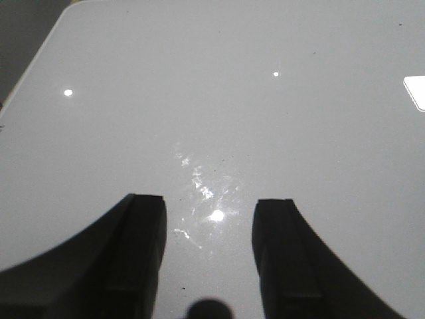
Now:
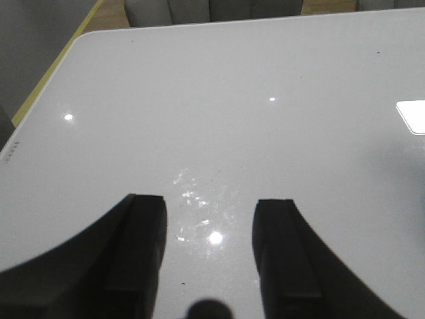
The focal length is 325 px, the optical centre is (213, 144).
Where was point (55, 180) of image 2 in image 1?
[46, 167]
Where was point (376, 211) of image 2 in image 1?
[393, 207]
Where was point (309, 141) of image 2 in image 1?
[320, 127]
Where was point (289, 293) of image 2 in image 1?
on the gripper
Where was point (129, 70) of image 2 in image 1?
[125, 44]
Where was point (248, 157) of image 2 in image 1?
[253, 144]
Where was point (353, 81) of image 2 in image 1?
[369, 59]
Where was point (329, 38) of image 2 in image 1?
[343, 10]
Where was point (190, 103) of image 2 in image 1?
[191, 82]
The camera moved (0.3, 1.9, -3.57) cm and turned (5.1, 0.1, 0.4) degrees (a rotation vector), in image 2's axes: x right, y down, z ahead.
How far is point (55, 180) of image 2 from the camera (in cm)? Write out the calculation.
Match in image 1: (46, 167)
Lens distortion: small
With the camera's turn undone = (46, 167) rotated by (-5.1, -0.1, -0.4) degrees = (44, 198)
Shift in y = 198 - 180 = 18 px
Pixels from centre = 198 - 144 = 54 px
Depth = (focal length · move down - pixels from centre · move ahead) / shift = (325 · 1.9 - 54 · (-3.57)) / 18 = (617.5 - (-192.78)) / 18 = 810.28 / 18 = 45.0 cm
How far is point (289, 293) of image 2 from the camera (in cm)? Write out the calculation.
Match in image 1: it moves with the camera, so can't triangulate
Depth ≈ 7.2 cm
